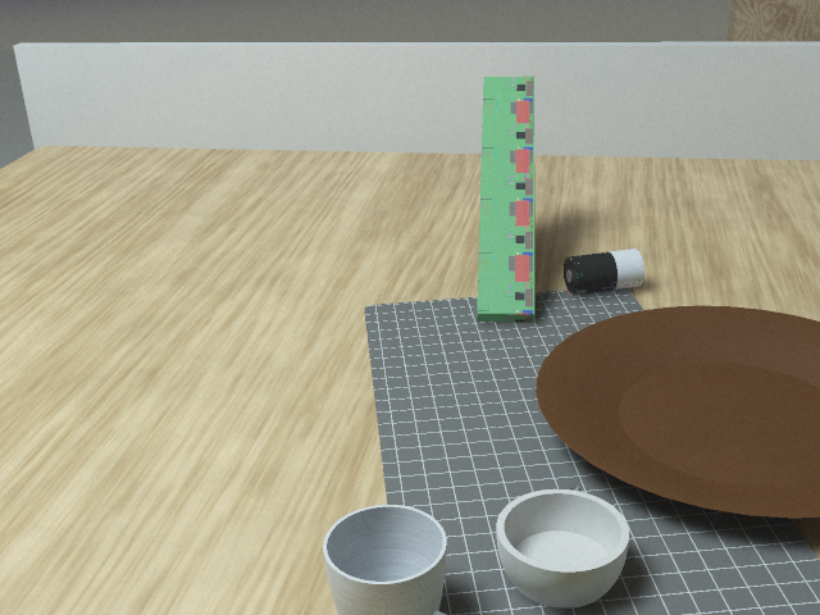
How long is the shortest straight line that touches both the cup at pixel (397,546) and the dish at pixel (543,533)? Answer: 0.033m
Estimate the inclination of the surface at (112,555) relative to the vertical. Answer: 90°
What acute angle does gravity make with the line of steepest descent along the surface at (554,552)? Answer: 90°
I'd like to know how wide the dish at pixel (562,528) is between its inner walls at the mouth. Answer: 0.061m
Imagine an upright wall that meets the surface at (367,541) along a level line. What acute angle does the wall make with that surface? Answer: 6°
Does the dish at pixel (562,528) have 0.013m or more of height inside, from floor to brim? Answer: yes
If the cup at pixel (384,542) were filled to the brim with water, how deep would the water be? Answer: 0.045m
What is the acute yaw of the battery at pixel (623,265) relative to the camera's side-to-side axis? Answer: 13°
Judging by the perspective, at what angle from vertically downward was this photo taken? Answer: 64°
